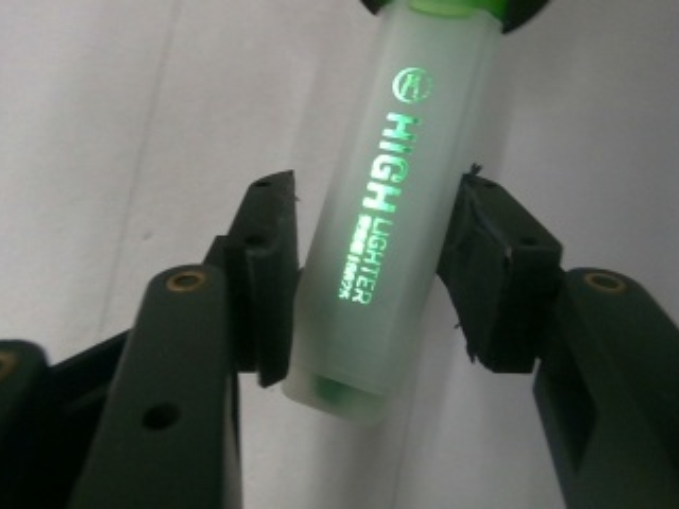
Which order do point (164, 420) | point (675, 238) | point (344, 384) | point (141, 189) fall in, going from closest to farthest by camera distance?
1. point (164, 420)
2. point (344, 384)
3. point (675, 238)
4. point (141, 189)

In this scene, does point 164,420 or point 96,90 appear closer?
point 164,420

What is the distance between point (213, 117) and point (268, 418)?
89 mm

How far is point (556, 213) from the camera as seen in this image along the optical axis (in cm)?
12.0

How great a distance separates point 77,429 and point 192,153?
0.093 metres

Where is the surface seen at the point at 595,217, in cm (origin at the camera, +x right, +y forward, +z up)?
(6.6, 11.9, 1.0)

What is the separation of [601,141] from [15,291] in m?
0.175

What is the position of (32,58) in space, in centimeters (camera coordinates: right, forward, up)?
(-10.0, 14.9, 6.4)

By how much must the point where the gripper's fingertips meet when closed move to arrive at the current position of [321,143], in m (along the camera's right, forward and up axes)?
(-0.010, 0.025, 0.027)

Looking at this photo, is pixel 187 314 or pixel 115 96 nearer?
pixel 187 314

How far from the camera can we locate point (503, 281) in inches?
2.92

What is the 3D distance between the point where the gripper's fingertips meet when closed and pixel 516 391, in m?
0.057

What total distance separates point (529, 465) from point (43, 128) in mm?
172

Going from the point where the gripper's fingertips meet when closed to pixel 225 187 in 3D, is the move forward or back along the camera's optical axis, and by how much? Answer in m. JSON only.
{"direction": "forward", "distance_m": 0.027}

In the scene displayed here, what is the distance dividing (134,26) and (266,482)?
5.63 inches

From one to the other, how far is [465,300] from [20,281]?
13.3 cm

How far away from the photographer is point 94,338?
0.135 meters

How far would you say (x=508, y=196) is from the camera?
0.087 meters

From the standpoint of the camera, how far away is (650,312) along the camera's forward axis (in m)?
0.066

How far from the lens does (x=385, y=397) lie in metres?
0.083

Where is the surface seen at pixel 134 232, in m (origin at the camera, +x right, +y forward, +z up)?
(-0.061, 0.137, 0.007)

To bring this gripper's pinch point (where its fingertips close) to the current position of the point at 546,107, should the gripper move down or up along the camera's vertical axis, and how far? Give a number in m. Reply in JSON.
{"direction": "up", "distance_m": 0.035}

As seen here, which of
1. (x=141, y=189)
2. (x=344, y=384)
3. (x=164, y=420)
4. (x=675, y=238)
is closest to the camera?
(x=164, y=420)

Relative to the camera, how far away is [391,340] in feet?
0.266

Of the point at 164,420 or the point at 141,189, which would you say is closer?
the point at 164,420

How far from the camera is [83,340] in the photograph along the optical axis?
0.444 feet

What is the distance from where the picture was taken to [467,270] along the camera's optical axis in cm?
8.7
